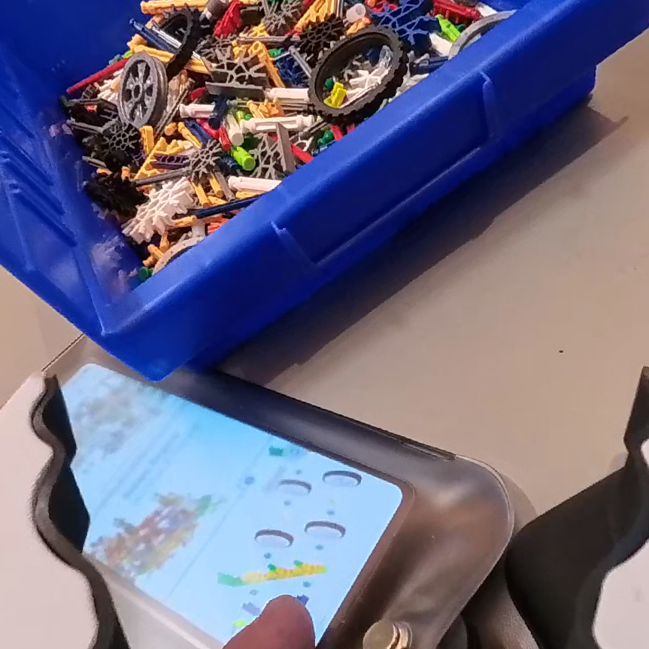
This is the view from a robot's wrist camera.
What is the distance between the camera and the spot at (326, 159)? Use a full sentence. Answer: In this image, the depth of the spot at (326, 159) is roughly 19.6 cm.
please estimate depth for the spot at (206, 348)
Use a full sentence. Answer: Relative to the camera, the spot at (206, 348) sits at a depth of 21.9 cm.
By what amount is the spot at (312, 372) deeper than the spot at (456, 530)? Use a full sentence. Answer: The additional distance from the camera to the spot at (312, 372), beyond the spot at (456, 530), is 6.9 cm.
